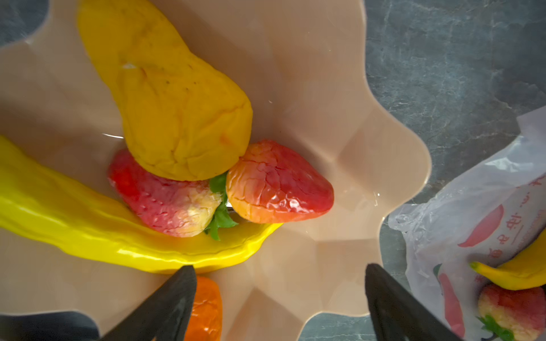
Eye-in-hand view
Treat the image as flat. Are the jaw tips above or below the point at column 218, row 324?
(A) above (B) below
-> A
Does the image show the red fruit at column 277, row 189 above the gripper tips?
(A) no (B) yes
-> B
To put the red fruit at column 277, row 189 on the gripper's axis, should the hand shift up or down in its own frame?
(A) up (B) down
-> A
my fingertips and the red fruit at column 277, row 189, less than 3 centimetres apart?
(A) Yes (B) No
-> B
